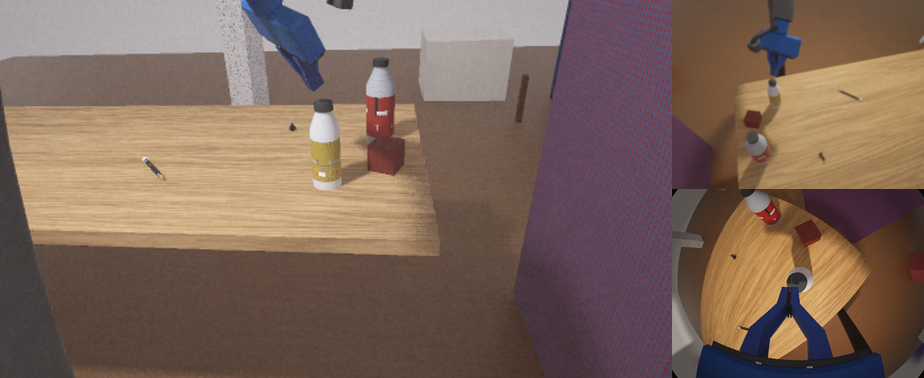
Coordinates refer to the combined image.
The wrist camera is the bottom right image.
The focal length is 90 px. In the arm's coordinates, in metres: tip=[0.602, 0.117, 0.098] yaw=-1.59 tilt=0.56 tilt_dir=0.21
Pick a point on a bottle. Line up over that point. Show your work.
Bottle: pixel (800, 278)
Spot straight below the gripper: (794, 289)
Gap right in the picture ≈ 0.009 m
Gap up in the picture ≈ 0.015 m
Picture right, in the arm's axes = (cos(yaw), sin(yaw)) = (cos(-1.59), sin(-1.59)) = (-0.019, -1.000)
Picture up, in the arm's axes = (-sin(yaw), cos(yaw)) = (1.000, -0.019)
Move = gap right × picture right + gap up × picture up = 0.009 × (-0.019, -1.000) + 0.015 × (1.000, -0.019) = (0.015, -0.009) m
Goal = tip + move = (0.602, 0.117) + (0.015, -0.009) = (0.617, 0.108) m
Length of the move = √(0.015² + (-0.009)²) = 0.017 m
Already lined up (within 0.02 m)? 0.017 < 0.02, so yes
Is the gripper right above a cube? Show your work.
Cube: pixel (808, 232)
Spot straight below the gripper: (794, 289)
Gap right in the picture ≈ 0.016 m
Gap up in the picture ≈ 0.120 m
Picture right, in the arm's axes = (cos(yaw), sin(yaw)) = (cos(-1.59), sin(-1.59)) = (-0.019, -1.000)
Picture up, in the arm's axes = (-sin(yaw), cos(yaw)) = (1.000, -0.019)
Move = gap right × picture right + gap up × picture up = 0.016 × (-0.019, -1.000) + 0.120 × (1.000, -0.019) = (0.120, -0.018) m
Goal = tip + move = (0.602, 0.117) + (0.120, -0.018) = (0.722, 0.099) m
Length of the move = √(0.120² + (-0.018)²) = 0.121 m
Lined up (within 0.02 m)? 0.121 ≥ 0.02, so no
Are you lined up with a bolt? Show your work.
Bolt: pixel (734, 256)
Spot straight below the gripper: (794, 289)
Gap right in the picture ≈ -0.258 m
Gap up in the picture ≈ 0.084 m
Picture right, in the arm's axes = (cos(yaw), sin(yaw)) = (cos(-1.59), sin(-1.59)) = (-0.019, -1.000)
Picture up, in the arm's axes = (-sin(yaw), cos(yaw)) = (1.000, -0.019)
Move = gap right × picture right + gap up × picture up = -0.258 × (-0.019, -1.000) + 0.084 × (1.000, -0.019) = (0.089, 0.256) m
Goal = tip + move = (0.602, 0.117) + (0.089, 0.256) = (0.691, 0.373) m
Length of the move = √(0.089² + 0.256²) = 0.271 m
Lined up (within 0.02 m)? 0.271 ≥ 0.02, so no
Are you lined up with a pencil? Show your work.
Pencil: pixel (743, 328)
Spot straight below the gripper: (794, 289)
Gap right in the picture ≈ -0.261 m
Gap up in the picture ≈ -0.221 m
Picture right, in the arm's axes = (cos(yaw), sin(yaw)) = (cos(-1.59), sin(-1.59)) = (-0.019, -1.000)
Picture up, in the arm's axes = (-sin(yaw), cos(yaw)) = (1.000, -0.019)
Move = gap right × picture right + gap up × picture up = -0.261 × (-0.019, -1.000) + (-0.221) × (1.000, -0.019) = (-0.216, 0.265) m
Goal = tip + move = (0.602, 0.117) + (-0.216, 0.265) = (0.386, 0.382) m
Length of the move = √((-0.216)² + 0.265²) = 0.342 m
Lined up (within 0.02 m)? 0.342 ≥ 0.02, so no
